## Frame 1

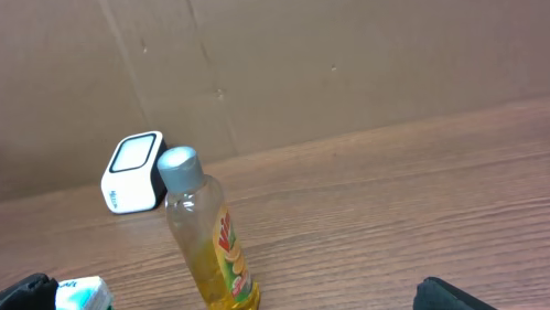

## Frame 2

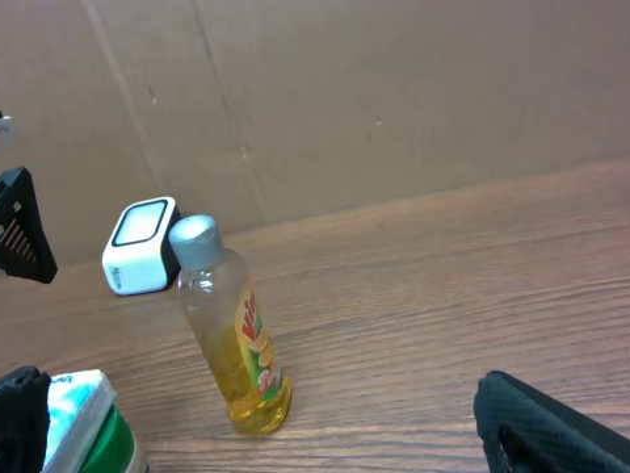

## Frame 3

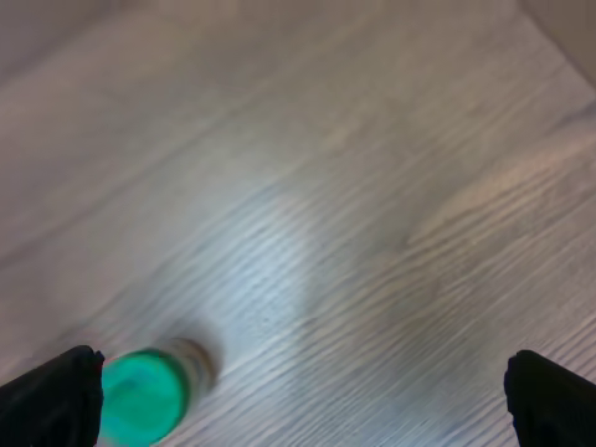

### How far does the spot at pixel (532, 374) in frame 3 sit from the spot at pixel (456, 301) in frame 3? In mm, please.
roughly 316 mm

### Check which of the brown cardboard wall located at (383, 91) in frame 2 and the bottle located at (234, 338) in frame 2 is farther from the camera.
My answer is the brown cardboard wall.

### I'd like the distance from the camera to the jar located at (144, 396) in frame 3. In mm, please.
About 295 mm.

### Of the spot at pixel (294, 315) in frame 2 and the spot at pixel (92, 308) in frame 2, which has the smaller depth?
Looks like the spot at pixel (294, 315) in frame 2.

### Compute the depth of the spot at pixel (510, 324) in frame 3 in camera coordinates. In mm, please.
Maybe 372 mm.

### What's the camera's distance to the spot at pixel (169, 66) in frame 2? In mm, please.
I'd estimate 558 mm.

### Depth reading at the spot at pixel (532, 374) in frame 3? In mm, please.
Estimated at 81 mm.

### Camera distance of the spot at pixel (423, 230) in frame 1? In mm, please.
It's 371 mm away.

